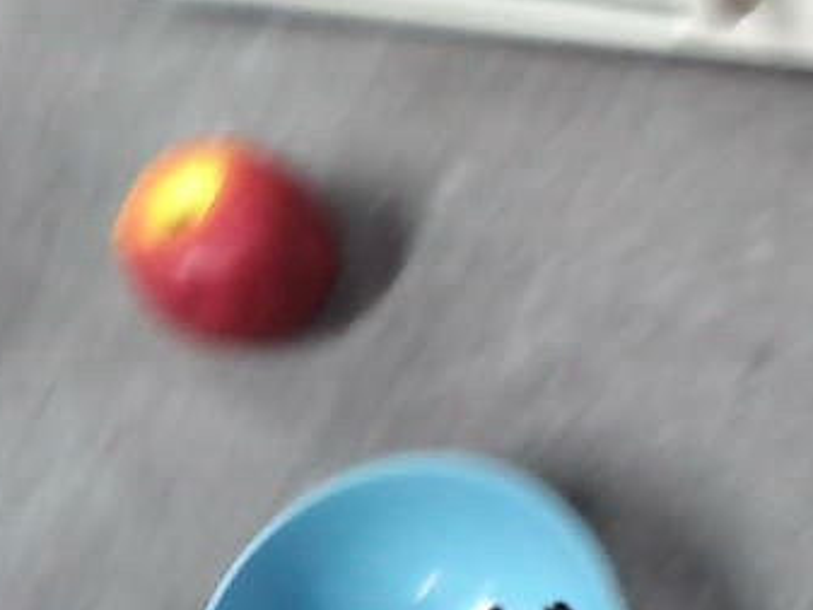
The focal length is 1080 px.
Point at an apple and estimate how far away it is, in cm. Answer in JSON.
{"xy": [223, 242], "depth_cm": 35.9}
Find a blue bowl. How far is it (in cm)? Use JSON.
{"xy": [377, 572], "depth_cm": 32.1}
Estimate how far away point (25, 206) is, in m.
0.493
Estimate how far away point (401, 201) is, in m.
0.423
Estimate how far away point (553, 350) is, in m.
0.368
